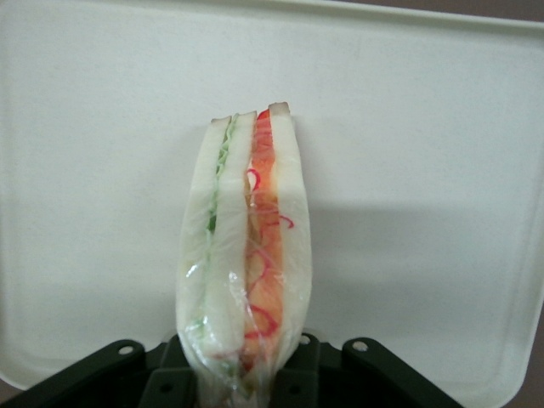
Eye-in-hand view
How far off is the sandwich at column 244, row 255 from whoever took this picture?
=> It's roughly 4.4 inches from the lens.
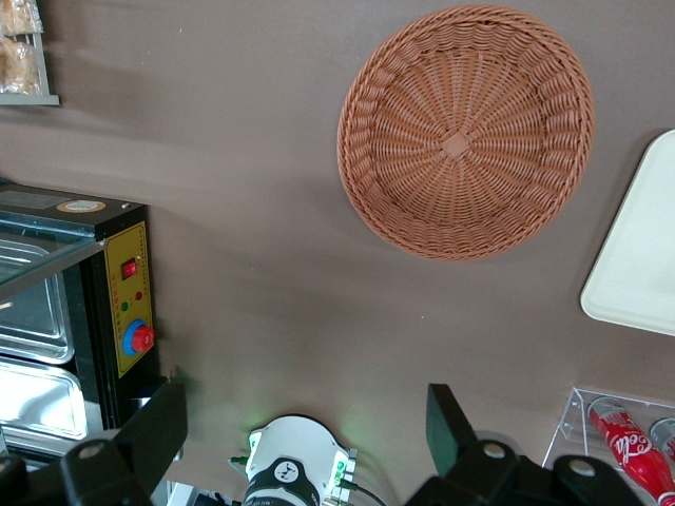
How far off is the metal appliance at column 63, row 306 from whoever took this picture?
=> It's roughly 22.6 inches from the lens.
